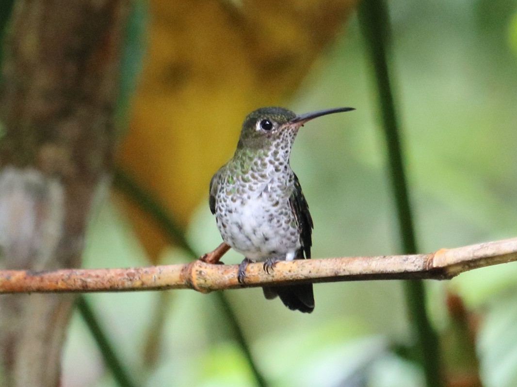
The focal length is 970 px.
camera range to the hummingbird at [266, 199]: 13 inches.
